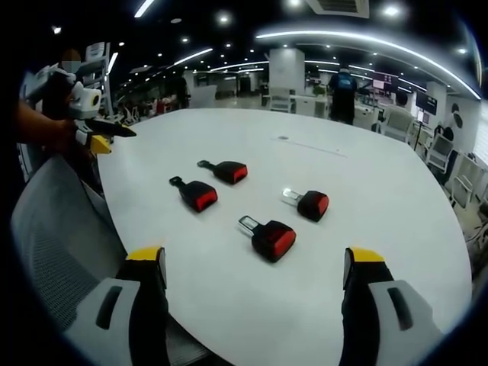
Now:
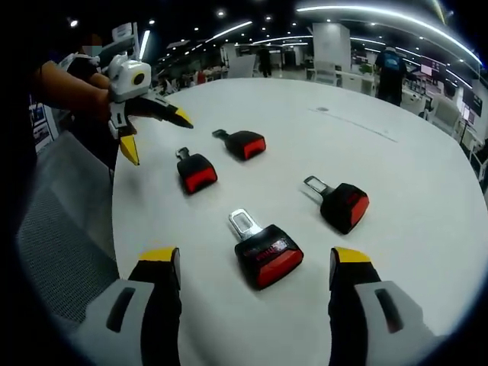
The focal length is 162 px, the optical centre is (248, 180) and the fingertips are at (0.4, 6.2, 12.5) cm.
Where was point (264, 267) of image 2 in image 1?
[276, 243]
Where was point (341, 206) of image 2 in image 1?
[311, 205]
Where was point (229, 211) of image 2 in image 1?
[236, 219]
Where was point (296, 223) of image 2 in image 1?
[284, 219]
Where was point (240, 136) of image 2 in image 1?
[226, 165]
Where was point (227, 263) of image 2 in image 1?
[245, 251]
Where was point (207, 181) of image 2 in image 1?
[211, 200]
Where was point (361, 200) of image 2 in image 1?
[323, 199]
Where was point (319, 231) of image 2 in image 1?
[300, 222]
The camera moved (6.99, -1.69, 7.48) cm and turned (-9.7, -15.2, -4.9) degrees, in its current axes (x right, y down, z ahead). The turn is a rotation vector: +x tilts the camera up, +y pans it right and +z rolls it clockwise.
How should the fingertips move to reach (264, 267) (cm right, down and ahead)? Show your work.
Match in image 1: (276, 243)
Lens distortion: noticeable, but triangulation still works here
With the camera's turn undone = (276, 243) rotated by (9.7, 15.2, 4.9) degrees = (316, 221)
Shift in x = 316 - 264 = 52 px
Pixels from centre = 316 - 248 = 68 px
Depth = (focal length × move right - pixels from centre × move ahead) / shift = (162 × 6.99 - 68 × 7.48) / 52 = (1132.38 - 508.64) / 52 = 623.74 / 52 = 12.0 cm
Right of the camera ≈ 1.4 cm
Down from the camera ≈ 7.3 cm
Offset = (right, down, depth) - fingertips = (1.4, 7.3, 12.0) - (0.4, 6.2, 12.5) = (1.0, 1.1, -0.5) cm
Is that point where the fingertips would close? maybe
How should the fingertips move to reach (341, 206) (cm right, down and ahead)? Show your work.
Match in image 1: (311, 205)
Lens distortion: too large to triangulate
Estimated depth ≈ 15.1 cm
Right of the camera ≈ 10.0 cm
Down from the camera ≈ 2.8 cm
Offset = (right, down, depth) - fingertips = (10.0, 2.8, 15.1) - (0.4, 6.2, 12.5) = (9.6, -3.4, 2.6) cm
Is that point where the fingertips would close? no
